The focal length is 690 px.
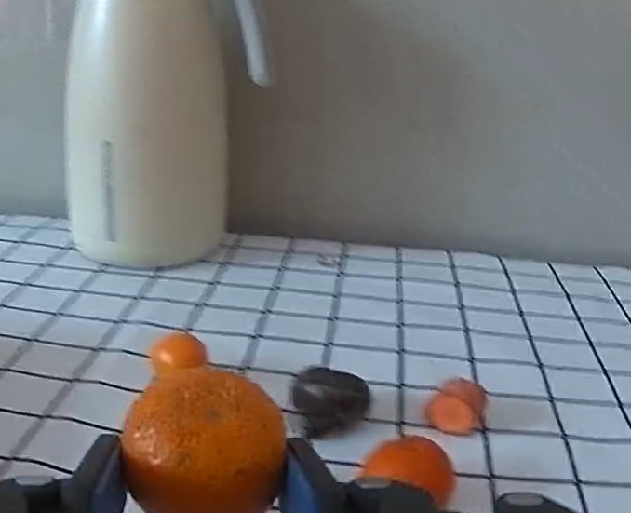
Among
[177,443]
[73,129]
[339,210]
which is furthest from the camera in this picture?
[339,210]

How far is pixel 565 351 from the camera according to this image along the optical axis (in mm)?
461

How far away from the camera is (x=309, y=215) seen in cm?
64.6

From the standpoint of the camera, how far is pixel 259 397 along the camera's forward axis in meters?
0.135

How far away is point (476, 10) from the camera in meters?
0.572

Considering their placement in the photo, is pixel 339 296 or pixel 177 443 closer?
pixel 177 443

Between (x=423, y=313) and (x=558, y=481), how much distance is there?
197 millimetres

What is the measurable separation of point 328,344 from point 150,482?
331 mm

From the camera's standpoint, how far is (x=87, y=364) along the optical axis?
1.318ft

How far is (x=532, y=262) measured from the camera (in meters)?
0.615

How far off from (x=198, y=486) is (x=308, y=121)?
0.524m

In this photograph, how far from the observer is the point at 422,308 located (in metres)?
0.509

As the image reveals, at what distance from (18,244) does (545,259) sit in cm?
48.6

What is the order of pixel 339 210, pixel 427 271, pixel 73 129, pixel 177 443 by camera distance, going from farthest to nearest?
pixel 339 210, pixel 427 271, pixel 73 129, pixel 177 443

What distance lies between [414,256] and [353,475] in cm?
31.1

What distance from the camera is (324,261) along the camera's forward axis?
1.924 ft

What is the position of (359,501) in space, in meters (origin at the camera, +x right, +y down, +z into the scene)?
(0.007, 0.036, 0.100)

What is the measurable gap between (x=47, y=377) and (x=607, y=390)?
1.142ft

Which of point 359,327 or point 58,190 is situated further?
point 58,190

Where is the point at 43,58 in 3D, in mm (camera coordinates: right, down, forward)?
(-259, -197, 620)

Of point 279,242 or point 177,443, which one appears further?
point 279,242

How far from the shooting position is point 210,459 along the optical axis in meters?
0.122

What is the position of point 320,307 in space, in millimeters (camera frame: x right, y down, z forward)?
(4, 37, 502)
